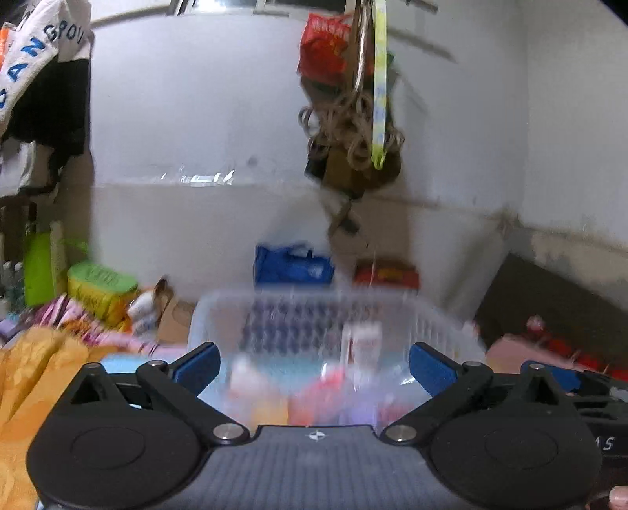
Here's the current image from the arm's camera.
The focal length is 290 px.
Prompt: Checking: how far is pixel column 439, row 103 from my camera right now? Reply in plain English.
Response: Pixel column 439, row 103 lies at roughly 35.0 in from the camera.

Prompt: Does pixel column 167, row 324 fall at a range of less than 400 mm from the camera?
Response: Nope.

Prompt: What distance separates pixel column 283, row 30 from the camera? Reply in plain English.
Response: The distance between the lens and pixel column 283, row 30 is 28.7 in.

